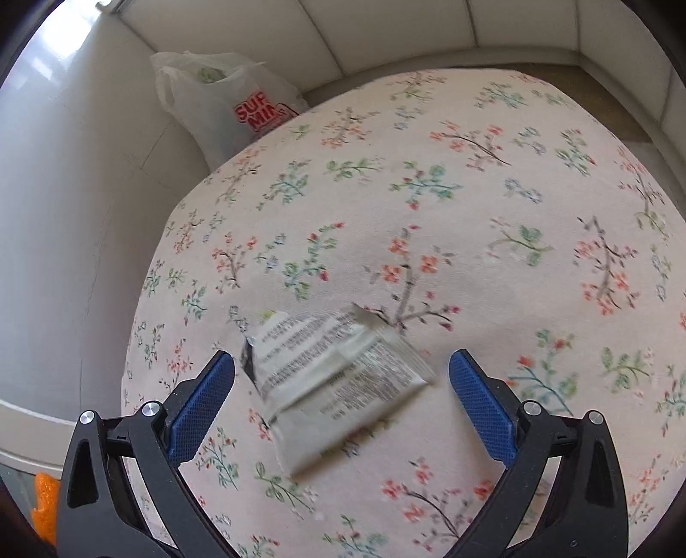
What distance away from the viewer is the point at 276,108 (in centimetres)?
52.1

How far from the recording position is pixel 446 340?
0.387 feet

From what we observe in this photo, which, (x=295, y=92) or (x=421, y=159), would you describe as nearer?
(x=421, y=159)

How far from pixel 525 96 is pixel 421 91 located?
98 mm

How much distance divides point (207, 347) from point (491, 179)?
0.232 meters

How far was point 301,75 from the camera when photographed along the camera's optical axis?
22.31 inches

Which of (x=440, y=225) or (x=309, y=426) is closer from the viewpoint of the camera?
(x=309, y=426)

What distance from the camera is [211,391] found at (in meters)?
0.084

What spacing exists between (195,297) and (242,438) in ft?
0.423

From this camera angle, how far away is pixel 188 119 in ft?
1.504

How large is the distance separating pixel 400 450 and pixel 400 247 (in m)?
0.108

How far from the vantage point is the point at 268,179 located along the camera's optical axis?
0.729 ft

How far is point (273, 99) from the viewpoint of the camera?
1.665 ft

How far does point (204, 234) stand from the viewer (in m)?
0.238

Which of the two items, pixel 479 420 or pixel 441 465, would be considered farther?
pixel 441 465

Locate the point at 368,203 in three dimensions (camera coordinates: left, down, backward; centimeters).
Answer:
(-1.6, -5.0, -16.5)

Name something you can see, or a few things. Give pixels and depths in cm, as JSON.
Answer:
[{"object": "torn white wrapper", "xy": [329, 377], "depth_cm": 11.5}, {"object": "white plastic bag", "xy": [222, 116], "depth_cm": 47.4}]

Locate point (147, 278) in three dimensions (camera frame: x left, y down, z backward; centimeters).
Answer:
(24.8, -0.4, -26.7)
